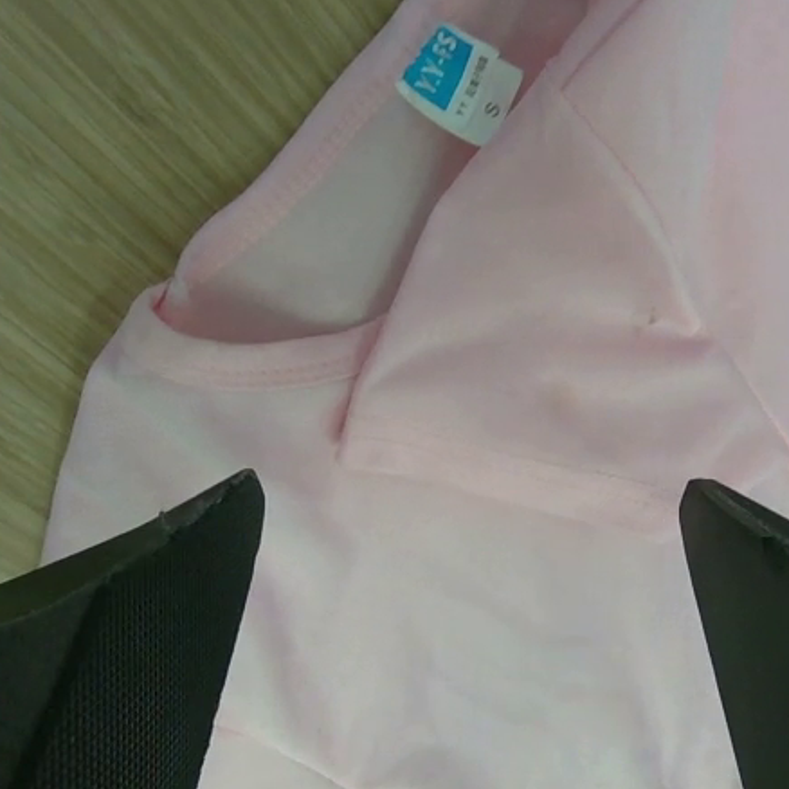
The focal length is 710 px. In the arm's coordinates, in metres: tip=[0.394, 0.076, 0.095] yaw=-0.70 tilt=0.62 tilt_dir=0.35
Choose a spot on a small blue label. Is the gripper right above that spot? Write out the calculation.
Small blue label: pixel (438, 69)
Going straight down, the gripper lands at: (389, 380)
Offset right in the image ≈ 0.014 m
Offset up in the image ≈ 0.089 m
Image right, in the arm's axes = (cos(yaw), sin(yaw)) = (cos(-0.70), sin(-0.70)) = (0.765, -0.644)
Image up, in the arm's axes = (-sin(yaw), cos(yaw)) = (0.644, 0.765)
Move = offset right × image right + offset up × image up = 0.014 × (0.765, -0.644) + 0.089 × (0.644, 0.765) = (0.068, 0.059) m
Goal = tip + move = (0.394, 0.076) + (0.068, 0.059) = (0.462, 0.135) m
Distance to move = √(0.068² + 0.059²) = 0.090 m
Lined up (within 0.02 m)? 0.090 ≥ 0.02, so no
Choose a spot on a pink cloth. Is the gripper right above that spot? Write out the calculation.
Pink cloth: pixel (474, 362)
Going straight down, the gripper lands at: (389, 380)
Offset right in the image ≈ 0.027 m
Offset up in the image ≈ 0.003 m
Image right, in the arm's axes = (cos(yaw), sin(yaw)) = (cos(-0.70), sin(-0.70)) = (0.765, -0.644)
Image up, in the arm's axes = (-sin(yaw), cos(yaw)) = (0.644, 0.765)
Move = offset right × image right + offset up × image up = 0.027 × (0.765, -0.644) + 0.003 × (0.644, 0.765) = (0.023, -0.015) m
Goal = tip + move = (0.394, 0.076) + (0.023, -0.015) = (0.417, 0.061) m
Distance to move = √(0.023² + (-0.015)²) = 0.027 m
Lined up (within 0.02 m)? 0.027 ≥ 0.02, so no
